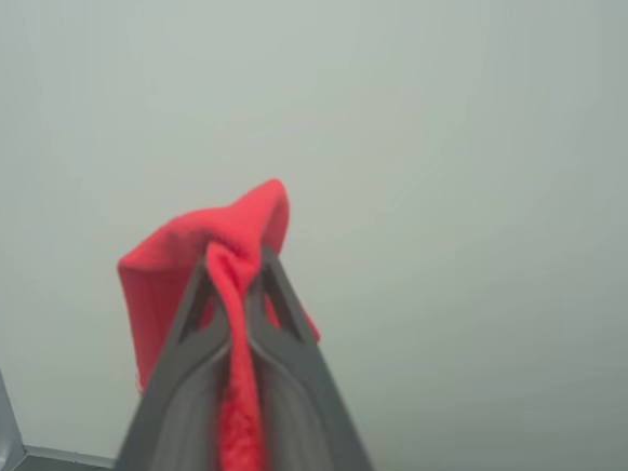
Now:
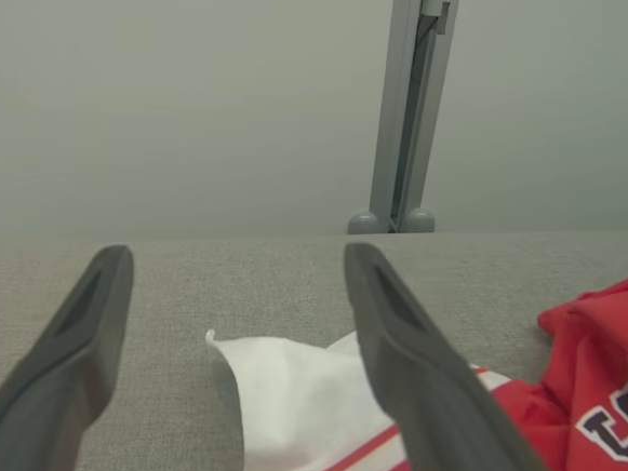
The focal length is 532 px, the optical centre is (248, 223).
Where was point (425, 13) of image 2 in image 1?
out of view
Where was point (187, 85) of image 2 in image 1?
[471, 277]
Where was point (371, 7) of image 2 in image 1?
out of view
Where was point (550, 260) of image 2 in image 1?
out of view
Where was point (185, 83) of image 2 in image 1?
[468, 274]
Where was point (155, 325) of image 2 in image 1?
out of view
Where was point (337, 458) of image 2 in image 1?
out of view
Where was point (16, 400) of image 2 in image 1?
on the gripper
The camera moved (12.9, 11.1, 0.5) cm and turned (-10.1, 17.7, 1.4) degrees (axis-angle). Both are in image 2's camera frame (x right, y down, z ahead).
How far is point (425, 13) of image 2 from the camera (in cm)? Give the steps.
In image 1: out of view, so can't triangulate
Depth by eye ~ 60.1 cm
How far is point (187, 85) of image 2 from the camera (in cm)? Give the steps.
In image 1: (471, 277)
Lens distortion: small
Corrected for the turn = (471, 277) rotated by (10.1, -17.7, -1.4) degrees = (294, 179)
Shift in x = 294 - 187 = 107 px
Pixels from centre = 294 - 248 = 46 px
Depth = (focal length * move right - pixels from centre * move ahead) / shift = (532 * 12.9 - 46 * 0.5) / 107 = (6862.8 - 23) / 107 = 6839.8 / 107 = 63.9 cm
